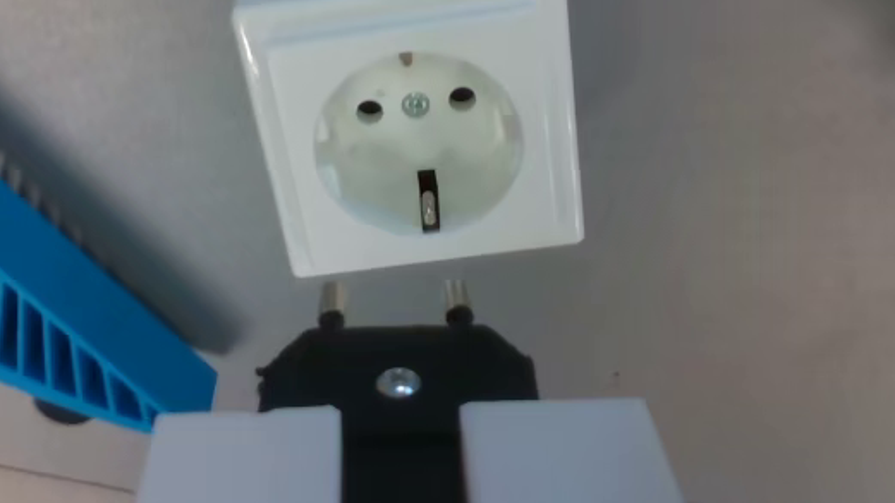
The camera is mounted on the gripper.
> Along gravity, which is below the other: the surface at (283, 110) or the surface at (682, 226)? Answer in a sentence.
It's the surface at (682, 226).
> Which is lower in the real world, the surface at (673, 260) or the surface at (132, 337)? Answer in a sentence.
It's the surface at (673, 260).
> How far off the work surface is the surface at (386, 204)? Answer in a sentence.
Its height is 4.4 cm.
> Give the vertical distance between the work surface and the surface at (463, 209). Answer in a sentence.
Its height is 4.7 cm.
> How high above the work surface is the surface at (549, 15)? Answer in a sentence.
Its height is 5.0 cm.
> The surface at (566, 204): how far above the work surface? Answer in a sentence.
It's 5.0 cm up.
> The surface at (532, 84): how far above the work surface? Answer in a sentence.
It's 5.1 cm up.
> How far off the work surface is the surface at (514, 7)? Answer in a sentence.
It's 4.9 cm up.
